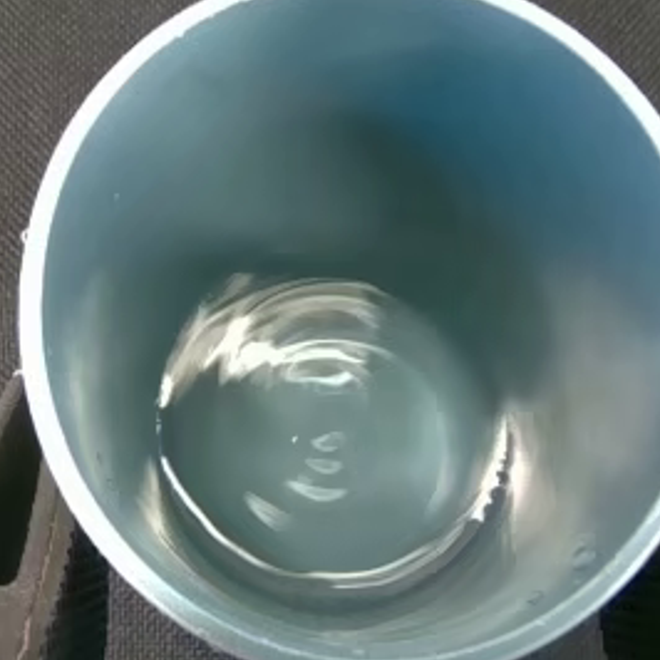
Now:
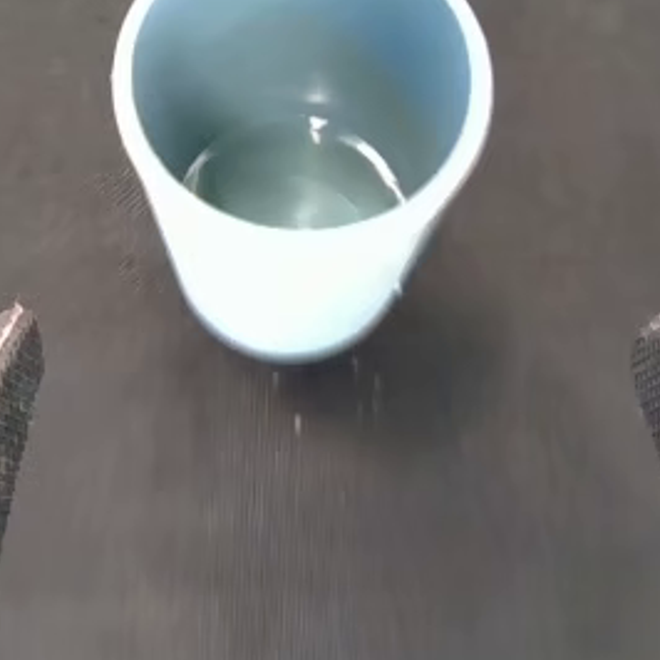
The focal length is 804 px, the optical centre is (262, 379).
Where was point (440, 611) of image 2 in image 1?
out of view
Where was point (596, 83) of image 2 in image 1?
out of view
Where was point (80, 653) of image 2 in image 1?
out of view
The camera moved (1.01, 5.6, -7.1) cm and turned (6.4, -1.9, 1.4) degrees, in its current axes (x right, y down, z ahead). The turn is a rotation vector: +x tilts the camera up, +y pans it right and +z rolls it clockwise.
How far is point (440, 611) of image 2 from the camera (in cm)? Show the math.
Same point in image 1: out of view, so can't triangulate
Depth ≈ 22.8 cm
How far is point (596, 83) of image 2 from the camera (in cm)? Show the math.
Same point in image 1: out of view, so can't triangulate
Depth ≈ 27.0 cm
